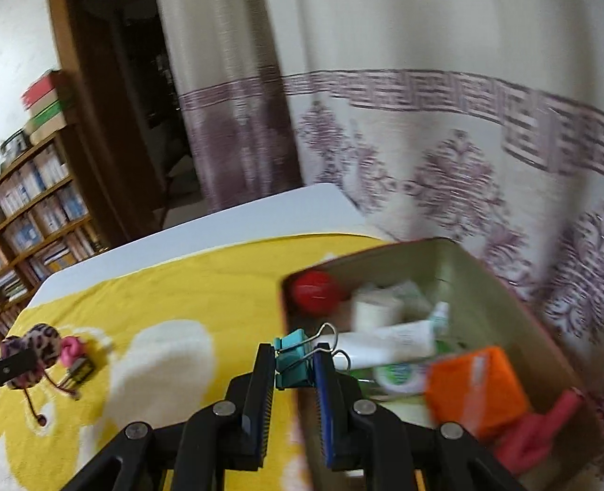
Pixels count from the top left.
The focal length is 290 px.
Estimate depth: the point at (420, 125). 28.6 centimeters.
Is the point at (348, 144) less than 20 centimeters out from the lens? No.
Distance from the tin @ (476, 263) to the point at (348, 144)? 31.1 centimeters.
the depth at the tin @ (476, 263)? 22.2 centimeters.
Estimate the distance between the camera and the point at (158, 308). 34.3 centimeters.
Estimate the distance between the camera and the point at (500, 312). 19.6 centimeters.
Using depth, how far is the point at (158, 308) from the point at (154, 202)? 214.9 centimeters.
